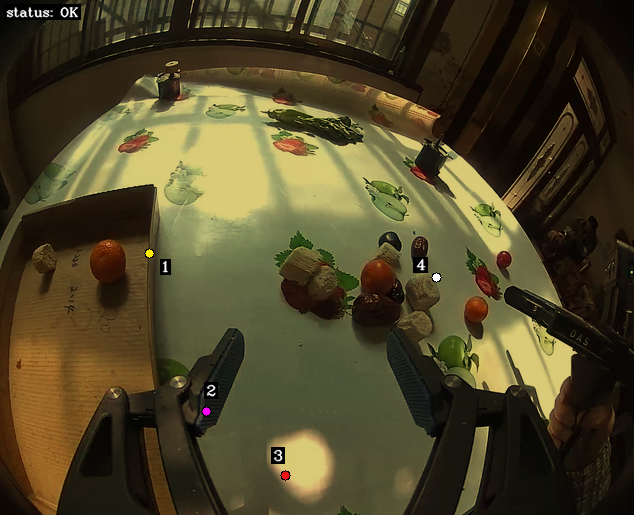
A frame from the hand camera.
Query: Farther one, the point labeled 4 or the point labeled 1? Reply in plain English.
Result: That's the point labeled 4.
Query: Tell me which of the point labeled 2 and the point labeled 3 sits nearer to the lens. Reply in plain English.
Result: The point labeled 2, by the look of it.
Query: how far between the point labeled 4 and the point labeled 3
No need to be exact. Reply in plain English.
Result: I'd say 26 cm.
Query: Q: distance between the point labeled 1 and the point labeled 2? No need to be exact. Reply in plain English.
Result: Best guess: 13 cm.
